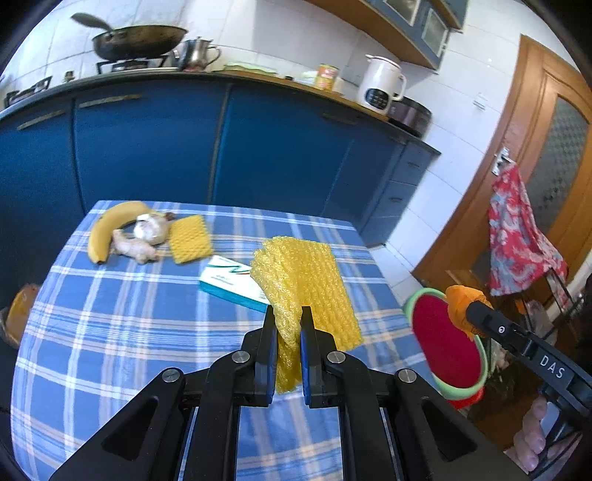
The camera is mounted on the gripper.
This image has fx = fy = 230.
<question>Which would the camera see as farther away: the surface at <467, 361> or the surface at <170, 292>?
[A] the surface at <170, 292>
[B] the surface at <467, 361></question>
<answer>[B] the surface at <467, 361></answer>
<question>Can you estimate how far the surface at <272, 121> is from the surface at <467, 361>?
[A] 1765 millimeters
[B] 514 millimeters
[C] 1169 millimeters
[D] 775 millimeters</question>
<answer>[D] 775 millimeters</answer>
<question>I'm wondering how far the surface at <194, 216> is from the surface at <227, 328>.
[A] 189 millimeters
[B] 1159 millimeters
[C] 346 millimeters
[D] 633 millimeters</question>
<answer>[A] 189 millimeters</answer>
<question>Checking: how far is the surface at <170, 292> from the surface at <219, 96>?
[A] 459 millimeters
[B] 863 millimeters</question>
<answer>[A] 459 millimeters</answer>
